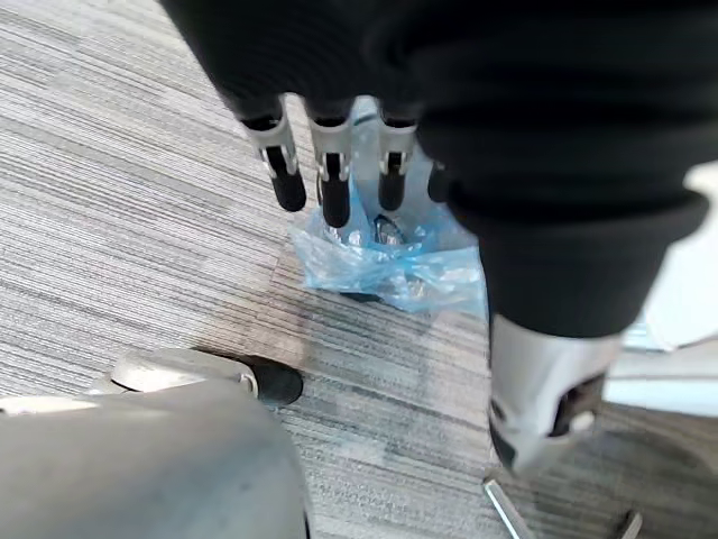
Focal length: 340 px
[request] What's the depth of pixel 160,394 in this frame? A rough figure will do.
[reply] 19cm
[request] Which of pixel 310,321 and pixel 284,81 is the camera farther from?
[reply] pixel 310,321
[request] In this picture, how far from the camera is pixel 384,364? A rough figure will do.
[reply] 57cm
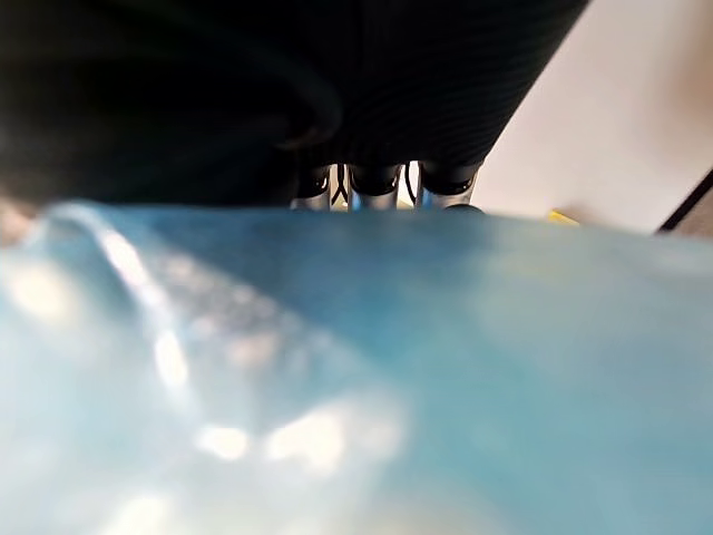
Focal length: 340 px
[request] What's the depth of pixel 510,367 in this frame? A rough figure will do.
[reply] 8cm
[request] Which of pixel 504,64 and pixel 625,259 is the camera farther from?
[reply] pixel 625,259
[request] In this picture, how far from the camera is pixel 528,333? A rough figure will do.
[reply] 7cm
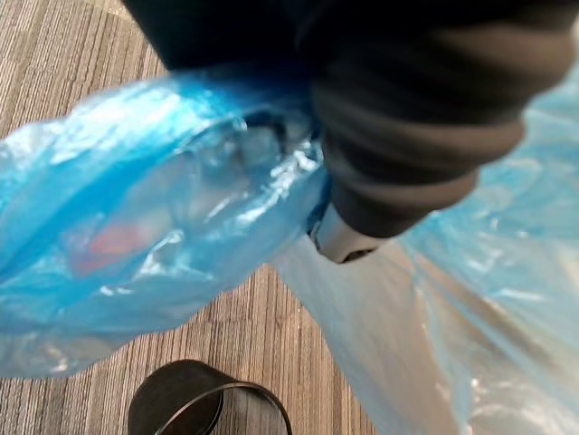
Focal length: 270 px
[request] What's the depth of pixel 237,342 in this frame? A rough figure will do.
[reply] 63cm
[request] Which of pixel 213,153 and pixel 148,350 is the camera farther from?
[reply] pixel 148,350
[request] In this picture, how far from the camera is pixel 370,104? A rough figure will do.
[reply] 5cm
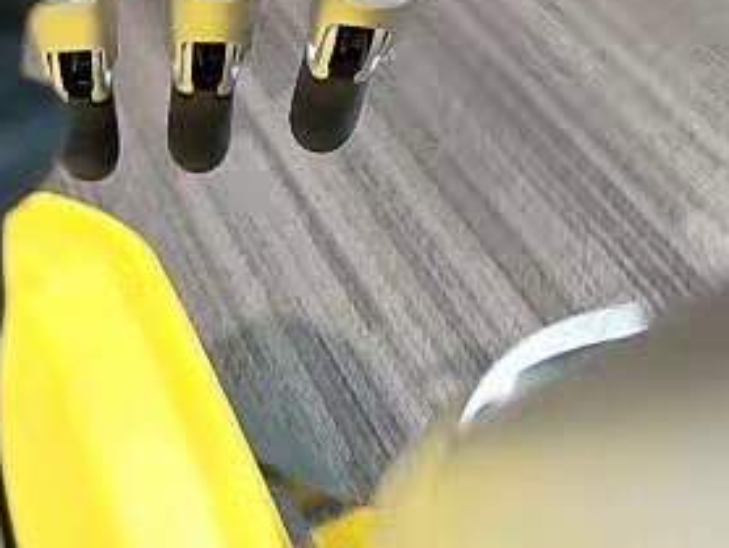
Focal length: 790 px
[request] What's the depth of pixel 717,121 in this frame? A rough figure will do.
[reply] 62cm
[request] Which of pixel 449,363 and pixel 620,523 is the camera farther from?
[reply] pixel 449,363
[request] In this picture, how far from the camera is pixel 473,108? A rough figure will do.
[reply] 67cm
